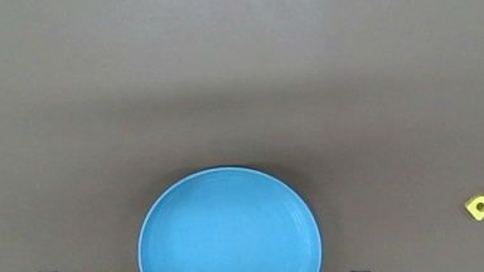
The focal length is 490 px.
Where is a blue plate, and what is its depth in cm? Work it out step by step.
Pixel: (228, 243)
Endpoints: (139, 252), (320, 252)
Span in pixels = 320 - 139 = 181 px
Real span: about 19.7 cm
Distance = focal length * real span / span in pixels = 490 * 19.7 / 181 = 53.3 cm
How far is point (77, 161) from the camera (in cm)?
53.5
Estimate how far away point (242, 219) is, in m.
0.540
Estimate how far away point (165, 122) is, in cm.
52.9
